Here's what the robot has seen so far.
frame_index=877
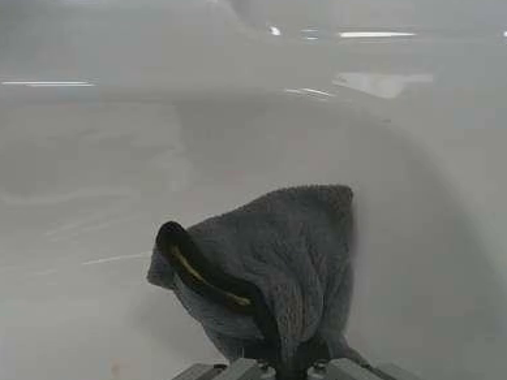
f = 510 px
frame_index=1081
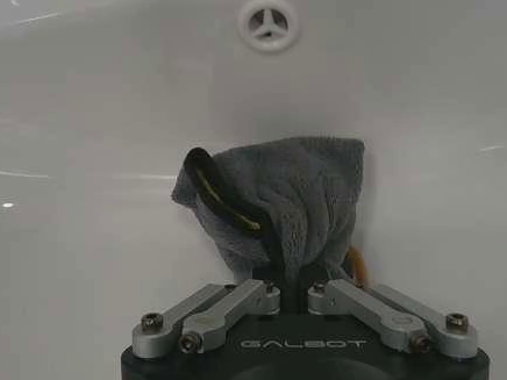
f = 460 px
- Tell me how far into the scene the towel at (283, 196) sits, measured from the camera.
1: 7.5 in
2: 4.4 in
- 1
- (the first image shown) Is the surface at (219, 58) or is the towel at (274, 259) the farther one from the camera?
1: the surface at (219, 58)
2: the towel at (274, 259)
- 1
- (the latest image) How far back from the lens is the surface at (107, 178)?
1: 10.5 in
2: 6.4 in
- 1
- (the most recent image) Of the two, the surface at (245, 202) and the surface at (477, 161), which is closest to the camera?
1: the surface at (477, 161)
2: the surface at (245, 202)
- 2
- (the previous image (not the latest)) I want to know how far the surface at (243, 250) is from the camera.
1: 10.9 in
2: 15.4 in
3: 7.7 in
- 3
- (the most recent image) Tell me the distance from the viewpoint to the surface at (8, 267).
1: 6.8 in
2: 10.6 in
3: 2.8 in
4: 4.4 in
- 2
